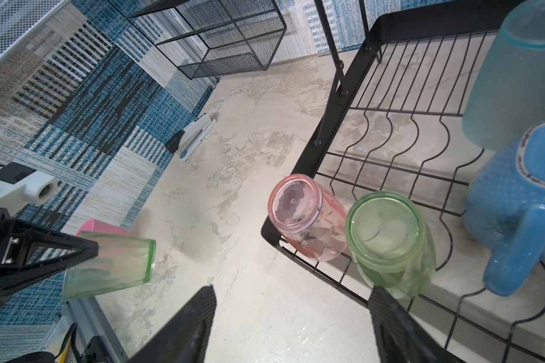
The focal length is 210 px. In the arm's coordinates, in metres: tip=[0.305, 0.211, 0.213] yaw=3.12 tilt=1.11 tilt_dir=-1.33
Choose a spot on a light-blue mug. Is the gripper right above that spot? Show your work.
Light-blue mug: at (524, 204)
Where the gripper would land: (370, 319)
Offset right in the image ≈ 0.131 m
Offset up in the image ≈ 0.057 m
Image right, in the arm's axes = (cos(yaw), sin(yaw)) = (cos(3.12), sin(3.12)) = (-1.000, 0.022)
Image up, in the arm's axes = (-sin(yaw), cos(yaw)) = (-0.022, -1.000)
Move = offset right × image right + offset up × image up = 0.131 × (-1.000, 0.022) + 0.057 × (-0.022, -1.000) = (-0.132, -0.054) m
New position = tip + move = (0.305, 0.211) + (-0.132, -0.054) = (0.173, 0.157) m
Distance to move = √((-0.132)² + (-0.054)²) = 0.143 m
Lined up (within 0.02 m)? 0.143 ≥ 0.02, so no
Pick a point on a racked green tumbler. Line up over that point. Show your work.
Racked green tumbler: at (390, 236)
Where the gripper would land: (370, 319)
Offset right in the image ≈ 0.045 m
Offset up in the image ≈ 0.050 m
Image right, in the arm's axes = (cos(yaw), sin(yaw)) = (cos(3.12), sin(3.12)) = (-1.000, 0.022)
Image up, in the arm's axes = (-sin(yaw), cos(yaw)) = (-0.022, -1.000)
Move = offset right × image right + offset up × image up = 0.045 × (-1.000, 0.022) + 0.050 × (-0.022, -1.000) = (-0.046, -0.049) m
New position = tip + move = (0.305, 0.211) + (-0.046, -0.049) = (0.259, 0.162) m
Distance to move = √((-0.046)² + (-0.049)²) = 0.067 m
Lined up to begin with (within 0.02 m)? 0.067 ≥ 0.02, so no
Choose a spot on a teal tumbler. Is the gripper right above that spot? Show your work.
Teal tumbler: at (524, 73)
Where the gripper would land: (370, 319)
Offset right in the image ≈ 0.175 m
Offset up in the image ≈ 0.157 m
Image right, in the arm's axes = (cos(yaw), sin(yaw)) = (cos(3.12), sin(3.12)) = (-1.000, 0.022)
Image up, in the arm's axes = (-sin(yaw), cos(yaw)) = (-0.022, -1.000)
Move = offset right × image right + offset up × image up = 0.175 × (-1.000, 0.022) + 0.157 × (-0.022, -1.000) = (-0.178, -0.153) m
New position = tip + move = (0.305, 0.211) + (-0.178, -0.153) = (0.127, 0.058) m
Distance to move = √((-0.178)² + (-0.153)²) = 0.235 m
Lined up (within 0.02 m)? 0.235 ≥ 0.02, so no
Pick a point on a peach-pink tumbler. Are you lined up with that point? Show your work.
Peach-pink tumbler: at (306, 217)
Where the gripper would land: (370, 319)
Offset right in the image ≈ -0.028 m
Offset up in the image ≈ 0.077 m
Image right, in the arm's axes = (cos(yaw), sin(yaw)) = (cos(3.12), sin(3.12)) = (-1.000, 0.022)
Image up, in the arm's axes = (-sin(yaw), cos(yaw)) = (-0.022, -1.000)
Move = offset right × image right + offset up × image up = -0.028 × (-1.000, 0.022) + 0.077 × (-0.022, -1.000) = (0.026, -0.078) m
New position = tip + move = (0.305, 0.211) + (0.026, -0.078) = (0.331, 0.133) m
Distance to move = √(0.026² + (-0.078)²) = 0.082 m
Lined up (within 0.02 m)? 0.082 ≥ 0.02, so no
